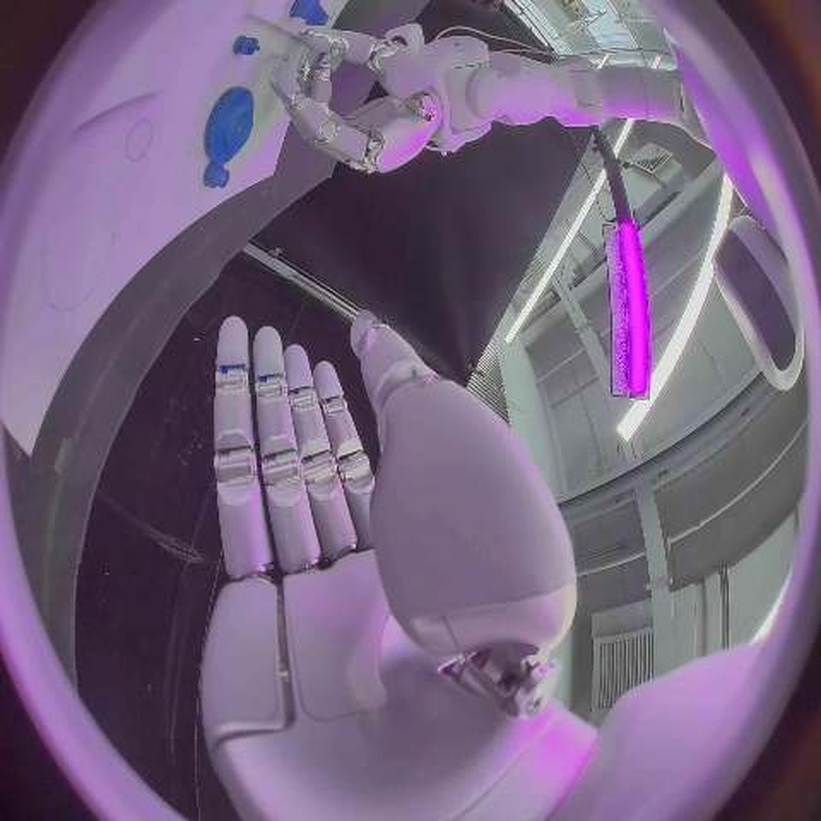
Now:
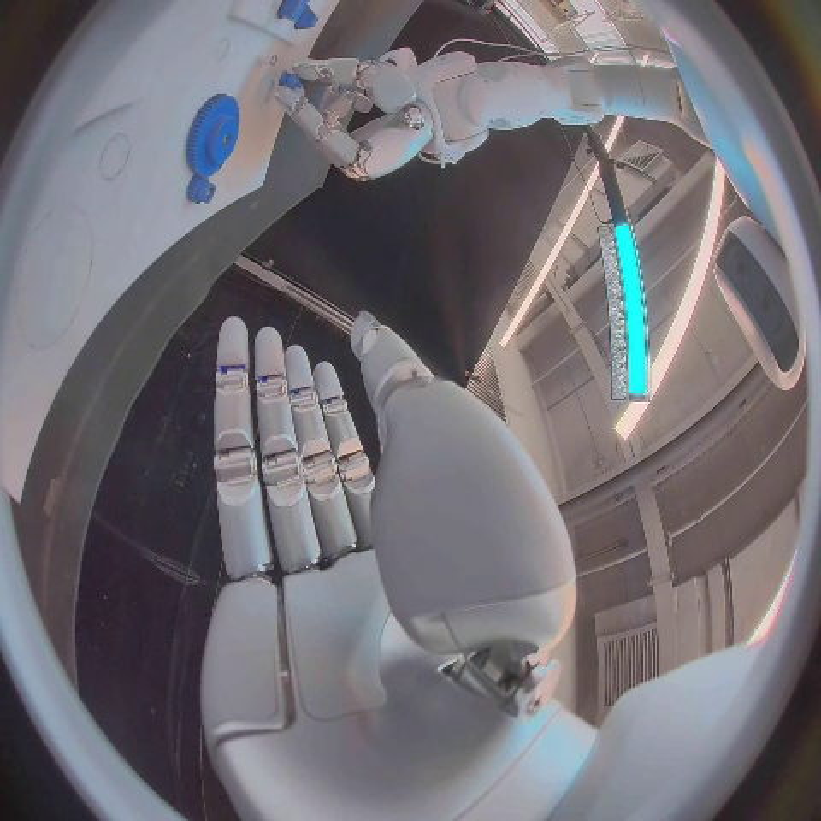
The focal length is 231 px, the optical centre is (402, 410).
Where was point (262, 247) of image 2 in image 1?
[270, 235]
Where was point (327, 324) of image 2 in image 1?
[333, 313]
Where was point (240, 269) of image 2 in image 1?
[248, 256]
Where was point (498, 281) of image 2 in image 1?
[503, 276]
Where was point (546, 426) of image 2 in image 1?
[549, 425]
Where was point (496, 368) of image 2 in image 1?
[500, 364]
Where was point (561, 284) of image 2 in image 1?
[568, 283]
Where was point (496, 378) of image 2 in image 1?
[500, 374]
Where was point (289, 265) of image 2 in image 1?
[296, 255]
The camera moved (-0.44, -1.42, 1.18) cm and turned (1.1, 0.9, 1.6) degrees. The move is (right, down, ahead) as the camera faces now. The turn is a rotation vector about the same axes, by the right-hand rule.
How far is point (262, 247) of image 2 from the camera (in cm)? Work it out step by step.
In image 1: (270, 235)
Lens distortion: too large to triangulate
Depth ≈ 74.5 cm
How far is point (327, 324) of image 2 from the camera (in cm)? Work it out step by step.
In image 1: (333, 313)
Lens distortion: too large to triangulate
Depth ≈ 89.5 cm
